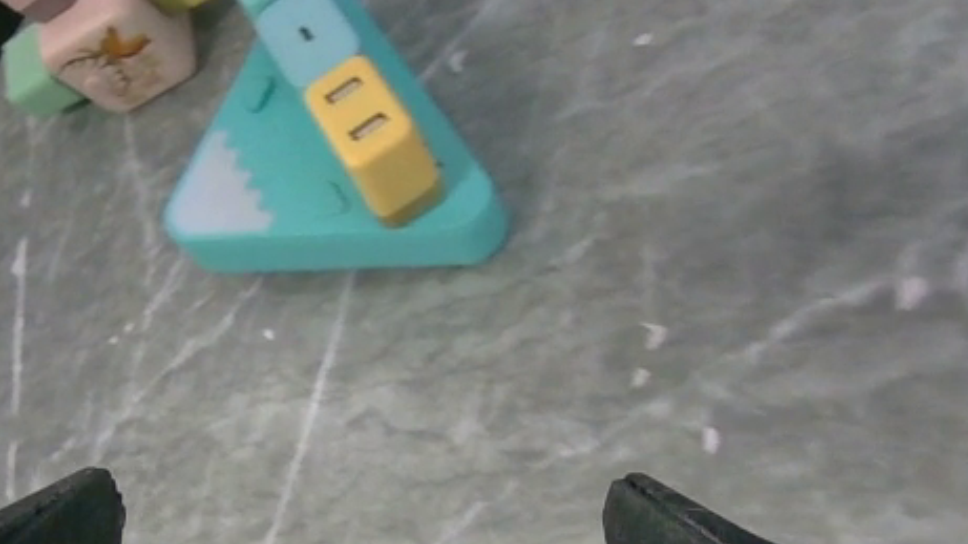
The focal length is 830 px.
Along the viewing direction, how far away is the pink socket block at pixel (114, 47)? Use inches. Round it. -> Close to 15 inches.
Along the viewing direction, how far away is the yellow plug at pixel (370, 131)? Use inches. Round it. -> Close to 10 inches.
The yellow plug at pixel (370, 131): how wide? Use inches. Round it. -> I'd say 1 inch.
